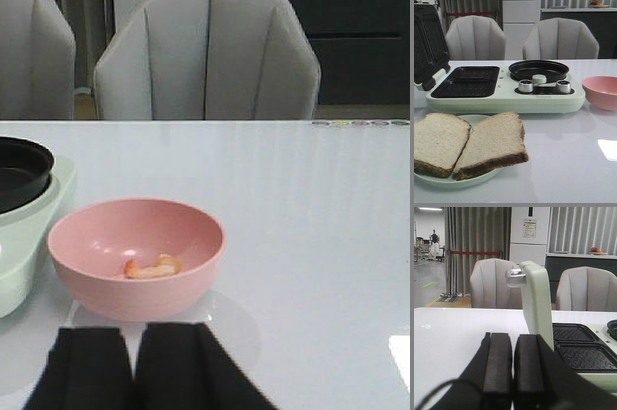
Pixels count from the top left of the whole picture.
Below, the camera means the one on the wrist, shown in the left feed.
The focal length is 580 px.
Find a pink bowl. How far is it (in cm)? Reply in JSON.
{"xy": [140, 249], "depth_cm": 48.3}
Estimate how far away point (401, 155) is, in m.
0.73
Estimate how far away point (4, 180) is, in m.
0.55
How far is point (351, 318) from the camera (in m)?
0.43
